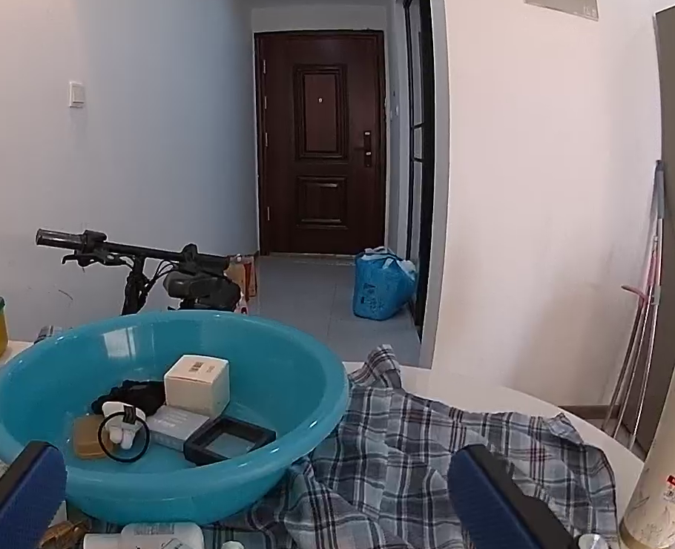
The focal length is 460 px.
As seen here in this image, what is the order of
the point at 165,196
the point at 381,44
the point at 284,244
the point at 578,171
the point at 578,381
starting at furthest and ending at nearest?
the point at 284,244 > the point at 381,44 > the point at 165,196 > the point at 578,381 > the point at 578,171

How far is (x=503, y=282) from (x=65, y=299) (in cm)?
155.6

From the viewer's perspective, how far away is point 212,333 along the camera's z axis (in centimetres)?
53.5

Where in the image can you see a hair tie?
(124, 436)

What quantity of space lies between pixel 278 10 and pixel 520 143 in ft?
10.750

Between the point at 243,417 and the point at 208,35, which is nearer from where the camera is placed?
the point at 243,417

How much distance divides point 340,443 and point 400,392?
128mm

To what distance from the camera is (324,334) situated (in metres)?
2.632

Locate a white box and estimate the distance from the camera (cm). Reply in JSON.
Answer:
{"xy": [198, 383], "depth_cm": 45.6}

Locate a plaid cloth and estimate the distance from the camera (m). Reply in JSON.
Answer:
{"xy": [434, 472], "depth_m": 0.382}

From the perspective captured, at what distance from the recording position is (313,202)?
4319 millimetres

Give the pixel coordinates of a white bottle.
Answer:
(145, 546)

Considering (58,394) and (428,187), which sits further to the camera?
(428,187)

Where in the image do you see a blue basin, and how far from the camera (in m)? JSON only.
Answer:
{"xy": [78, 383], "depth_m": 0.449}

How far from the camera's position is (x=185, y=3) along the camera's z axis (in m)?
2.197

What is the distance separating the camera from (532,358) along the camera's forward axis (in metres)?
1.734

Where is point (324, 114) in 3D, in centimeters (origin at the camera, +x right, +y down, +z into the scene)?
(-8.0, -148.6, 408.2)

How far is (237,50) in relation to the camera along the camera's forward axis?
338.4cm

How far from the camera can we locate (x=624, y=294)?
5.357 feet

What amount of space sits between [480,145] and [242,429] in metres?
1.392

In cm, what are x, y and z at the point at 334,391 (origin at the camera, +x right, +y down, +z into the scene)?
(-0.1, 9.8, 37.6)

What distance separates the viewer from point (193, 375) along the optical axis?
466 millimetres
